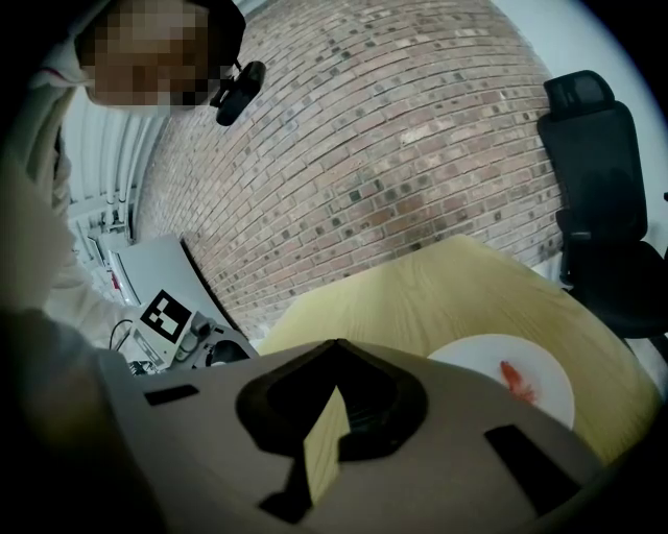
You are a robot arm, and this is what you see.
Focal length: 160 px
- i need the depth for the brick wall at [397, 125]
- 46.2 cm
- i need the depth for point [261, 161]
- 63.4 cm
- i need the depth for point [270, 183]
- 66.8 cm
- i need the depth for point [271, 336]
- 39.5 cm
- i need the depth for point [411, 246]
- 62.6 cm
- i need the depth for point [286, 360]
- 7.7 cm
